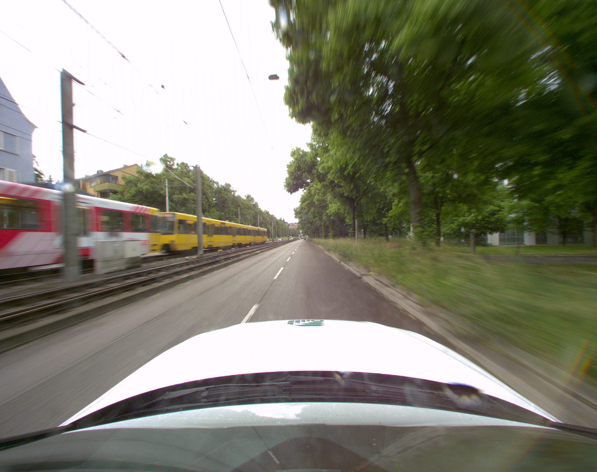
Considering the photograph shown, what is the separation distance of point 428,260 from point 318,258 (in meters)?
10.2

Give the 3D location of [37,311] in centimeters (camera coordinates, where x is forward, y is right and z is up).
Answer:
(429, -509, -146)

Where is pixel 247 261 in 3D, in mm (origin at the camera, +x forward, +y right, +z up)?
(14147, -3531, -1645)

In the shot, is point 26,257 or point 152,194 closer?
point 26,257

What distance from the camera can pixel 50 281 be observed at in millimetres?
8001

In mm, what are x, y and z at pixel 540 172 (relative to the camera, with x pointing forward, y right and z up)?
(9748, 10382, 2679)

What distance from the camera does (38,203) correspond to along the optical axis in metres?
10.4

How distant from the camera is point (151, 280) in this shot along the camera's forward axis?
24.3 feet

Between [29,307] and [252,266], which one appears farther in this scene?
[252,266]

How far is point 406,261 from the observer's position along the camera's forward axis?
18.1 ft

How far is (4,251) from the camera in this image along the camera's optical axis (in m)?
7.54

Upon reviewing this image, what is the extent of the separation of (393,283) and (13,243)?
12.6 metres

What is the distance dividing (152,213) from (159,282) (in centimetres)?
946

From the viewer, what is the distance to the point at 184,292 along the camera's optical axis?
6.23 m

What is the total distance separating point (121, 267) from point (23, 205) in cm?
481

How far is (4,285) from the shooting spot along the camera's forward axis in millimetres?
7221

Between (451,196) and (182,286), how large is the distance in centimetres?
1861

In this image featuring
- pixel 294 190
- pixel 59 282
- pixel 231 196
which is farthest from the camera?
pixel 231 196

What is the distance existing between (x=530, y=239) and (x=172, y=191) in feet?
182

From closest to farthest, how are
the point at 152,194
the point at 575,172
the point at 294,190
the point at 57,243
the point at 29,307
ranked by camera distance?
1. the point at 29,307
2. the point at 57,243
3. the point at 575,172
4. the point at 294,190
5. the point at 152,194

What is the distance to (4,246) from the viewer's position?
7547 mm

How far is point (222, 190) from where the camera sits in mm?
63432

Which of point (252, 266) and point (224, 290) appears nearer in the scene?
point (224, 290)
